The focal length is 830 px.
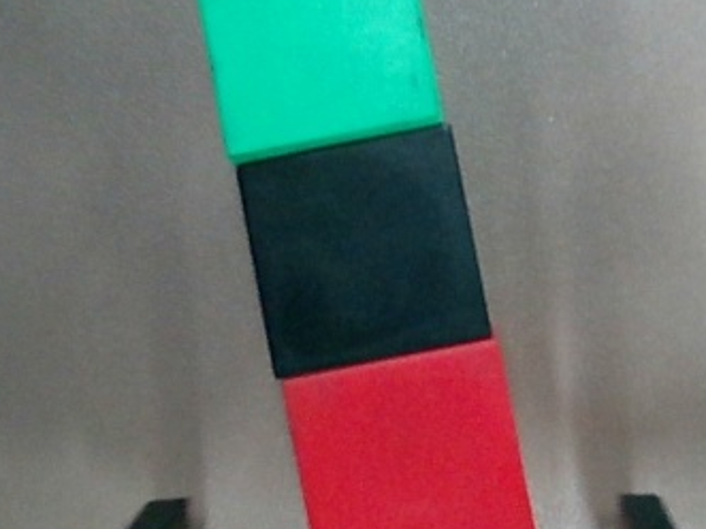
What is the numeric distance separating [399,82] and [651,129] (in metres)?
0.060

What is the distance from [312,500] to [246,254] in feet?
0.189

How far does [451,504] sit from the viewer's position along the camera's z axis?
0.412 feet

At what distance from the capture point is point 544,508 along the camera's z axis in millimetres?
162

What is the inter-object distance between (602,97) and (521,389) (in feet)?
0.199

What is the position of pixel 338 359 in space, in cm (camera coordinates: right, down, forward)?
(-0.2, 1.4, 12.9)

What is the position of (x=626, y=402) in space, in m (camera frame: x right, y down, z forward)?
(0.054, 0.027, 0.160)

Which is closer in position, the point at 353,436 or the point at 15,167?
the point at 353,436

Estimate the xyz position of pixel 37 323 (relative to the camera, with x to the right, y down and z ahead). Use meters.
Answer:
(-0.062, 0.011, 0.175)

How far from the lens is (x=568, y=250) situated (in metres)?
0.161

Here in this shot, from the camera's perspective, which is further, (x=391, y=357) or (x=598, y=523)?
(x=598, y=523)

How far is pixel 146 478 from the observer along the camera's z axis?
172 mm

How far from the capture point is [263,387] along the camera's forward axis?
0.168 meters

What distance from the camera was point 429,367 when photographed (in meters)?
0.127

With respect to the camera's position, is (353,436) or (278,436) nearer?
(353,436)

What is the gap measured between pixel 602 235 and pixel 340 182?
6.0 centimetres

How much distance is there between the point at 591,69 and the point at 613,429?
72 mm

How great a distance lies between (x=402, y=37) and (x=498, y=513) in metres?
0.075

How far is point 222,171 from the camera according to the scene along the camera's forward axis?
17.0cm

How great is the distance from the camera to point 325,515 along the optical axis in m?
0.128

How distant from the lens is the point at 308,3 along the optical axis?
0.432 feet
